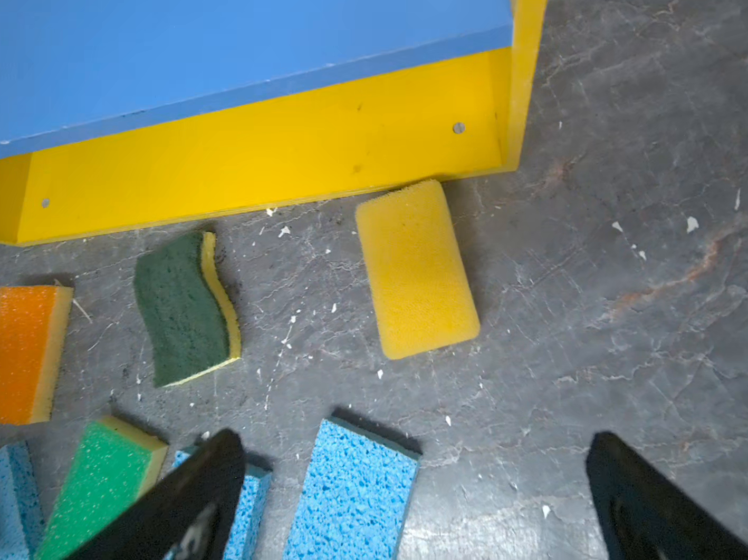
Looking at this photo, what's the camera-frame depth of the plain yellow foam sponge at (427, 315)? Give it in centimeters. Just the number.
24.7
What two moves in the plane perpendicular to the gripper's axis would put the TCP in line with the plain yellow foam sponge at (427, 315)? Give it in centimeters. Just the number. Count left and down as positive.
(-0.2, 6.3)
